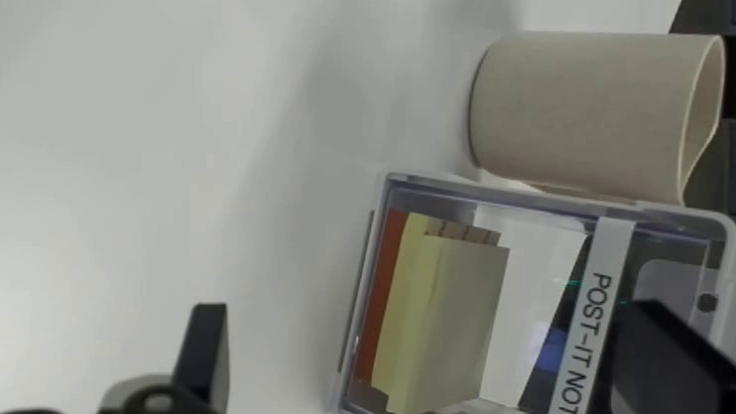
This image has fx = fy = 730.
The range from the camera to the spot at (400, 246) is 312 millimeters.
From the viewpoint of this photo, the spot at (202, 191) is 232 millimeters away.
The direct distance between the spot at (245, 248) and the spot at (288, 340) works out to 51 millimeters.
When the spot at (380, 210) and the spot at (276, 189) are compared by camera distance, the farther is the spot at (380, 210).
Comparing the spot at (245, 248) with the spot at (394, 342), the nearer to the camera is the spot at (245, 248).
The distance from the camera to the spot at (288, 340) comes out to 287 millimeters.
